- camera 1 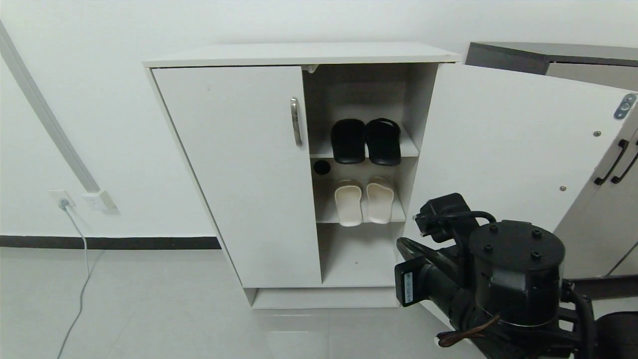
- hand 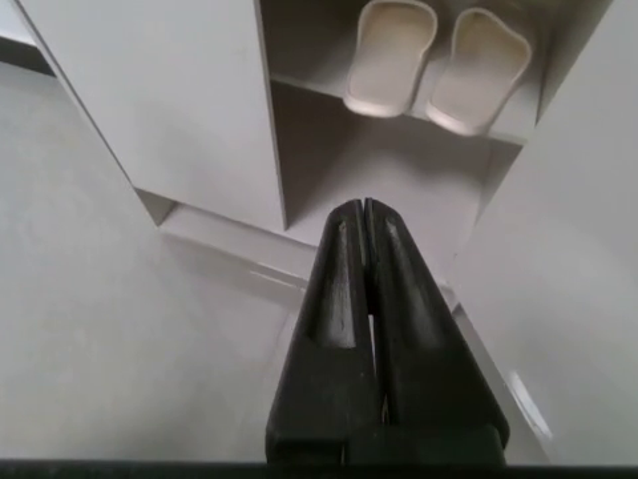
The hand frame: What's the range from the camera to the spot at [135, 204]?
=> 92.7 centimetres.
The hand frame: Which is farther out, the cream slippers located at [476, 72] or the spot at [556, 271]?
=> The cream slippers located at [476, 72].
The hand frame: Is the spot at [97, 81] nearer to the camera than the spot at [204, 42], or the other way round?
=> The spot at [204, 42].
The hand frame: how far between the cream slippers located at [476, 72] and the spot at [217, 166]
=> 35.3 centimetres.
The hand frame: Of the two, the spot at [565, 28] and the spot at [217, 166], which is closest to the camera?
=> The spot at [565, 28].
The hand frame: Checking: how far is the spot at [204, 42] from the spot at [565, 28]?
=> 40.0 centimetres.
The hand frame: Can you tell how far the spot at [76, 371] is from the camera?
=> 77.3 centimetres.
